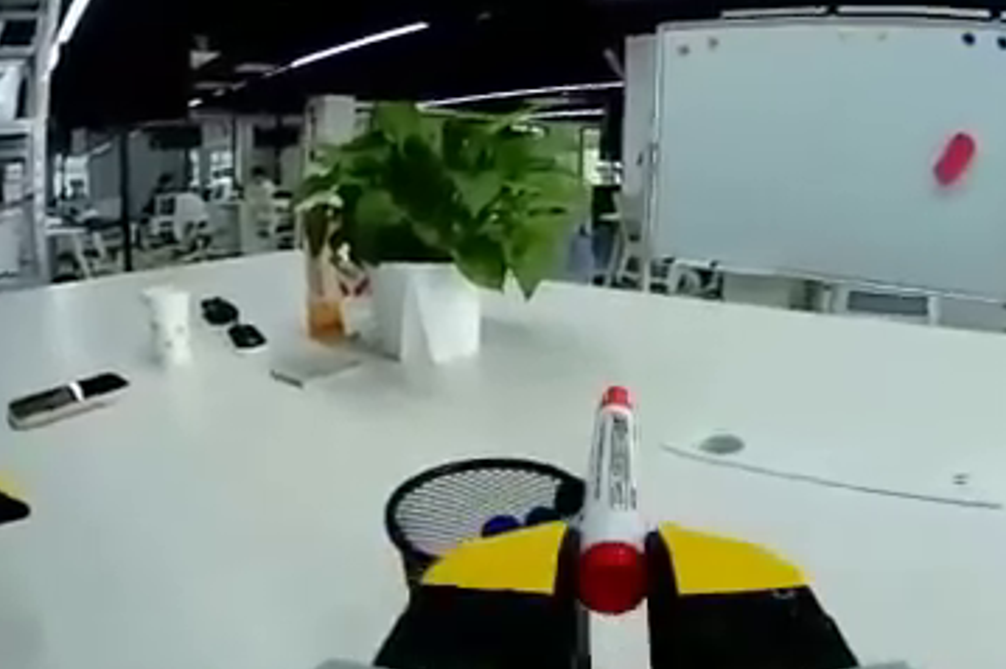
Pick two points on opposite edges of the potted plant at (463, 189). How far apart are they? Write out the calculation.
Physical span: about 27.6 cm
Edges: (373, 280), (528, 125)
Apparent span = sqrt((528 - 373)^2 + (280 - 125)^2) = 219 px
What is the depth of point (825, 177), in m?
1.216
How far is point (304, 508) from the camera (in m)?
0.372
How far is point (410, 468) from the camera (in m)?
0.449
